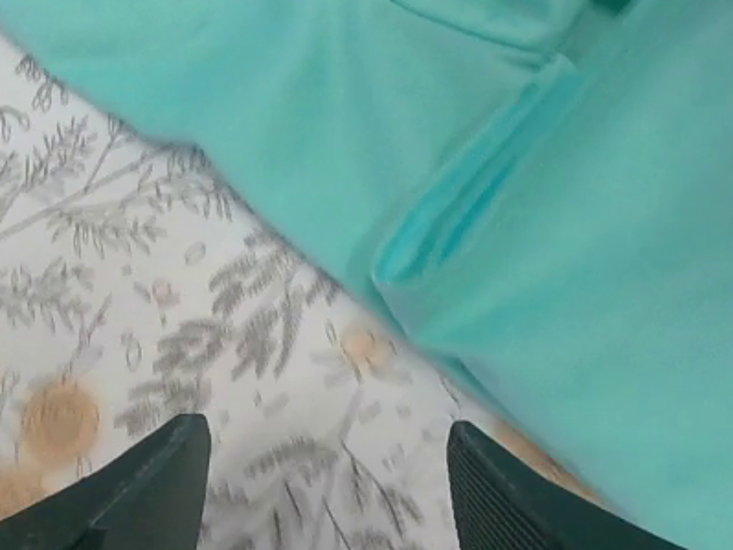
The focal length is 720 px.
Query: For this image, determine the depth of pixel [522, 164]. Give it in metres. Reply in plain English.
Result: Pixel [522, 164] sits about 0.212 metres away.
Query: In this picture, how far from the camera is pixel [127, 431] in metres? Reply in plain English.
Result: Close to 0.232 metres.
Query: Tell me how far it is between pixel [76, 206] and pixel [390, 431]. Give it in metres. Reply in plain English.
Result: The distance is about 0.129 metres.
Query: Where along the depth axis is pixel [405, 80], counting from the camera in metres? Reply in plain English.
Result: Maybe 0.241 metres.
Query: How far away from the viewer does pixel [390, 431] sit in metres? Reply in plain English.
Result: Pixel [390, 431] sits about 0.228 metres away.
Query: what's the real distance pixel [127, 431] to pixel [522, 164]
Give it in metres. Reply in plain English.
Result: Roughly 0.150 metres.
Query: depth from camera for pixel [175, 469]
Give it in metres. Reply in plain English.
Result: About 0.117 metres from the camera.
